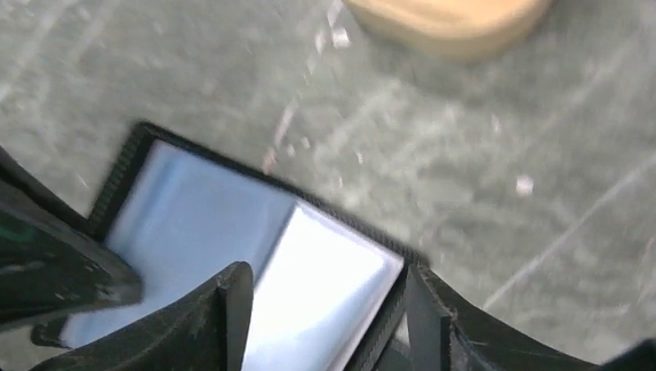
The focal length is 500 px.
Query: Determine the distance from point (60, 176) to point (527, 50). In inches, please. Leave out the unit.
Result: 10.4
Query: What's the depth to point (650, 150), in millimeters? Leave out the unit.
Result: 202
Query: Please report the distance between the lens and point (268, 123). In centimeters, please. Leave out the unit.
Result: 25.7
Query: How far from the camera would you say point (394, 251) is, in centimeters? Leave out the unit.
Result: 23.2
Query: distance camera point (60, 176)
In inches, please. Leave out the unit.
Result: 11.7
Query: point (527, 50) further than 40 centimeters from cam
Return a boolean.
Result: False
